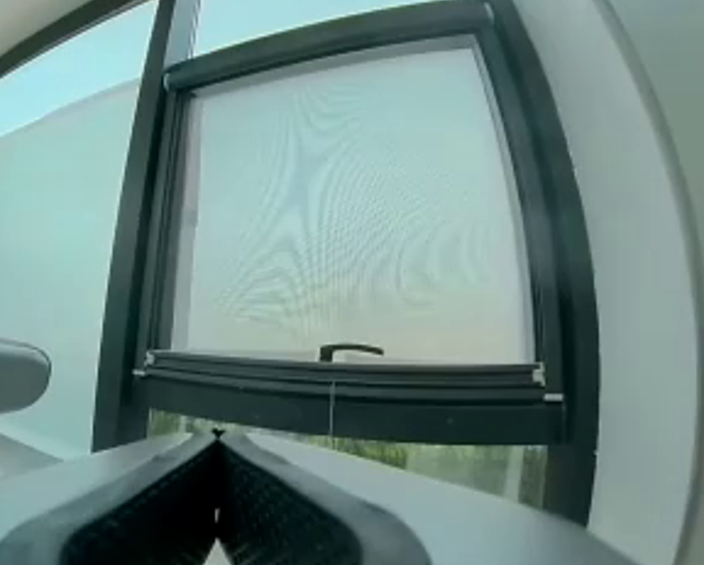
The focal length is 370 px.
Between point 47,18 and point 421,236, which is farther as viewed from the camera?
point 47,18

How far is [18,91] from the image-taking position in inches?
43.52

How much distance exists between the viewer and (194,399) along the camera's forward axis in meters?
0.709

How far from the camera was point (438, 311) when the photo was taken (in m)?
0.758

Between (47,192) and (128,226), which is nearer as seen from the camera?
(128,226)

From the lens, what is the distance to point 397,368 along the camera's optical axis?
27.21 inches

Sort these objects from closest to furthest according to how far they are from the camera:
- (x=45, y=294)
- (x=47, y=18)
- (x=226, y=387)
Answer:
(x=226, y=387)
(x=45, y=294)
(x=47, y=18)

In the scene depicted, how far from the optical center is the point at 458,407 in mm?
661

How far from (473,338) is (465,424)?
0.162 metres

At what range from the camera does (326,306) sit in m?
0.781

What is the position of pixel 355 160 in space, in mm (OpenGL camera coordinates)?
(17, 276, -834)

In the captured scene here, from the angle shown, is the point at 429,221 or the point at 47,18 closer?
the point at 429,221

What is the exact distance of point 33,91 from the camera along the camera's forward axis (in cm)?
107.7

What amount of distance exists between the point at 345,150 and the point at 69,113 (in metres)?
1.033

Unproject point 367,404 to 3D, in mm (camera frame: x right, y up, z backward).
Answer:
(34, -219, -678)

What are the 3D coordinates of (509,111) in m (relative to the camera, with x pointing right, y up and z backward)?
(0.335, 0.331, -0.728)

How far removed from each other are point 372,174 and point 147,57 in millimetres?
754

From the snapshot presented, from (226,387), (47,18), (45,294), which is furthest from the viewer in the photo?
(47,18)

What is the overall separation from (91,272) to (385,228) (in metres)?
0.777

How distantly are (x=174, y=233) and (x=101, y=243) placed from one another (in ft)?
0.819

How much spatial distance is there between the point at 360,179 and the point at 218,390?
0.547 m

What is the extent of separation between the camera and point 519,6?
0.713 meters

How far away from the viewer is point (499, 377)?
2.186 ft
